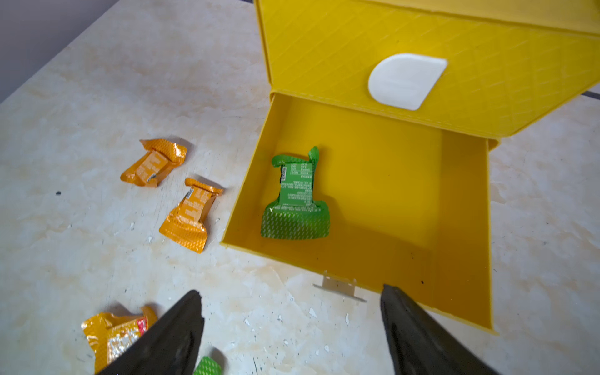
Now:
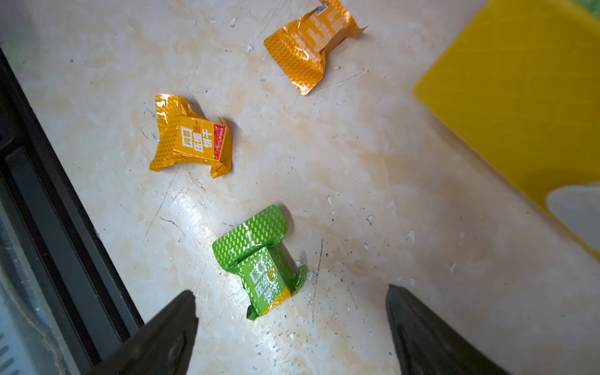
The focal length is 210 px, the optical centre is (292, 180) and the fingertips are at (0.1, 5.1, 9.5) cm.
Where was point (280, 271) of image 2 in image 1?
out of view
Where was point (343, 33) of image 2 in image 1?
[211, 199]
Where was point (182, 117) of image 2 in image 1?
[108, 330]
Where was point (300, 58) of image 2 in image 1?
[188, 229]
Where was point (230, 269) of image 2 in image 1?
out of view
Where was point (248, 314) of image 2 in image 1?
out of view
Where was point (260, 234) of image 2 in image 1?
out of view
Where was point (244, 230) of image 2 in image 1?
out of view
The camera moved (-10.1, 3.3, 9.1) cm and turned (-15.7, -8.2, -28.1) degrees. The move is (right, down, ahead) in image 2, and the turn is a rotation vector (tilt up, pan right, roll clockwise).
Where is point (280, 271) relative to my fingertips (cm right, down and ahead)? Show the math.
Same point in image 1: out of view, so can't triangulate
Depth ~ 17.0 cm
Right of the camera ~ -1.0 cm
Down from the camera ~ 6.8 cm
From the fingertips = (right, down, depth) - fingertips = (-1.0, 6.8, 17.0) - (0.1, 5.1, 9.5) = (-1.1, 1.7, 7.5) cm
Between the fingers? no
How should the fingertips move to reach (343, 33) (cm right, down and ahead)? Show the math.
Same point in image 1: (211, 199)
Lens distortion: small
Corrected for the turn = (211, 199) rotated by (15.7, 8.2, 28.1) degrees = (255, 110)
Disparity in x = 255 - 343 = -88 px
Pixels from centre = 255 - 292 = -37 px
Depth = (focal length * move right - pixels from centre * move ahead) / disparity = (210 * (-10.1) - (-37) * 9.1) / (-88) = (-2121 - (-336.7)) / (-88) = -1784.3 / (-88) = 20.3 cm
Right of the camera ~ 4.9 cm
Down from the camera ~ -13.3 cm
From the fingertips = (right, down, depth) - fingertips = (4.9, -13.3, 20.3) - (0.1, 5.1, 9.5) = (4.8, -18.4, 10.8) cm
Between the fingers? no
